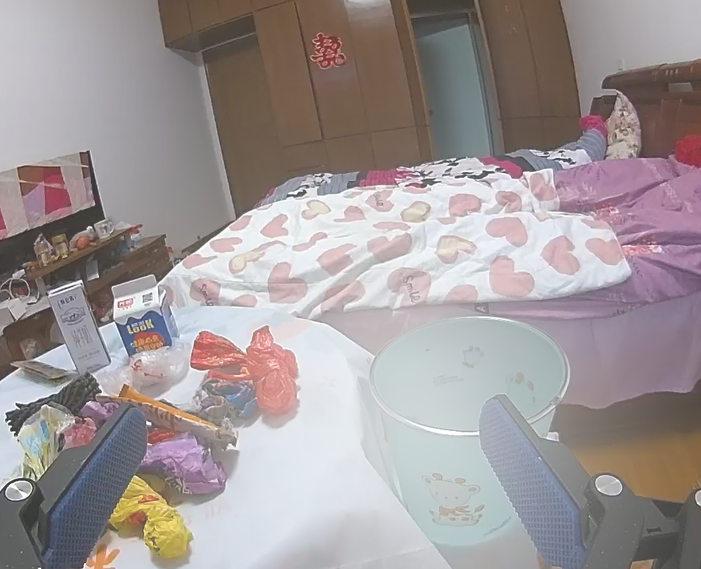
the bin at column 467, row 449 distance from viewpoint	0.3 m
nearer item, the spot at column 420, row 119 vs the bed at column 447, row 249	The bed at column 447, row 249
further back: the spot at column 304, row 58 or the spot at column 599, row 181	The spot at column 304, row 58
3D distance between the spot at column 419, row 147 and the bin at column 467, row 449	3.2 m
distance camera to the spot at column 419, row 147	3.3 m
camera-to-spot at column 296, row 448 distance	0.3 m
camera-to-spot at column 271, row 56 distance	3.2 m
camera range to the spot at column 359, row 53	3.1 m
